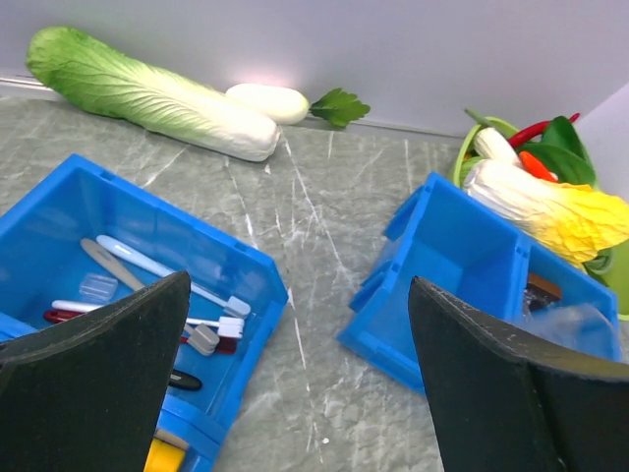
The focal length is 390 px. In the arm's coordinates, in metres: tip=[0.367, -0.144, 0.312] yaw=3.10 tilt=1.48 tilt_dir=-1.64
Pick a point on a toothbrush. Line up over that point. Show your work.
Toothbrush: pixel (234, 307)
Going straight down, the gripper lands at: (202, 410)
Error right in the picture ≈ 0.013 m
Error up in the picture ≈ 0.102 m
Picture right, in the arm's axes = (cos(yaw), sin(yaw)) = (cos(3.10), sin(3.10)) = (-0.999, 0.042)
Picture up, in the arm's axes = (-sin(yaw), cos(yaw)) = (-0.042, -0.999)
Move = error right × picture right + error up × picture up = 0.013 × (-0.999, 0.042) + 0.102 × (-0.042, -0.999) = (-0.017, -0.101) m
New position = tip + move = (0.367, -0.144) + (-0.017, -0.101) = (0.350, -0.245) m
Length of the move = √((-0.017)² + (-0.101)²) = 0.102 m
Already lined up (within 0.02 m)? 0.102 ≥ 0.02, so no
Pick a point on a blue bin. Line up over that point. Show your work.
Blue bin: pixel (82, 201)
Going straight down, the gripper lands at: (202, 410)
Error right in the picture ≈ -0.154 m
Error up in the picture ≈ 0.165 m
Picture right, in the arm's axes = (cos(yaw), sin(yaw)) = (cos(3.10), sin(3.10)) = (-0.999, 0.042)
Picture up, in the arm's axes = (-sin(yaw), cos(yaw)) = (-0.042, -0.999)
Move = error right × picture right + error up × picture up = -0.154 × (-0.999, 0.042) + 0.165 × (-0.042, -0.999) = (0.147, -0.171) m
New position = tip + move = (0.367, -0.144) + (0.147, -0.171) = (0.514, -0.315) m
Length of the move = √(0.147² + (-0.171)²) = 0.225 m
Already lined up (within 0.02 m)? 0.225 ≥ 0.02, so no
